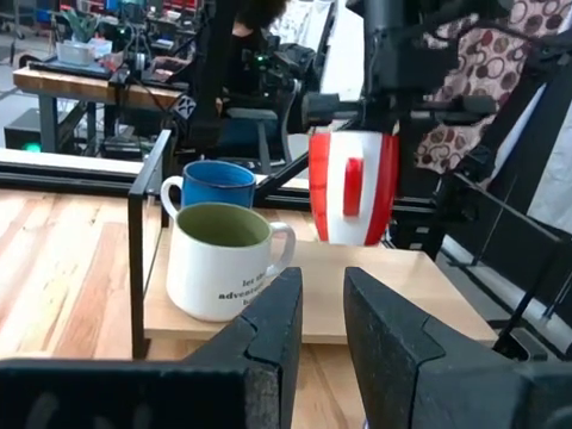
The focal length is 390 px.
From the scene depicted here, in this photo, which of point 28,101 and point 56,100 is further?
point 28,101

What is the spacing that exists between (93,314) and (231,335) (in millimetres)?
421

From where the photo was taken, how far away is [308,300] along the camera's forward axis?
44.7cm

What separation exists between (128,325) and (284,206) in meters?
0.423

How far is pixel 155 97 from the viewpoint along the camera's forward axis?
62.73 inches

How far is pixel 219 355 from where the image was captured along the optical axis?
6.0 cm

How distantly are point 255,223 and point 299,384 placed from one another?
6.72 inches

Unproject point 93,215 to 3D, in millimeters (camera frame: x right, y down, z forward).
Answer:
(-304, 1, 612)

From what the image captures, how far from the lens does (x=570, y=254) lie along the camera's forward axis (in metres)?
2.144

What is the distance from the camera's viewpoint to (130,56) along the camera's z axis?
154.3 centimetres

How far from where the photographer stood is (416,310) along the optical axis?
0.255 feet

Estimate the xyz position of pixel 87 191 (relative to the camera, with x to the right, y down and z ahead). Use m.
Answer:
(-0.343, -0.040, 0.670)

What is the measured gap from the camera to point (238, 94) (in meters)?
1.846

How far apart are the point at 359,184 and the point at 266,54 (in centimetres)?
158.9

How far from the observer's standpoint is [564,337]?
2.146 m

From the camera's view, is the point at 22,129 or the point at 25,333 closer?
the point at 25,333

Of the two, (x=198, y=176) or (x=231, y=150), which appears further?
(x=231, y=150)
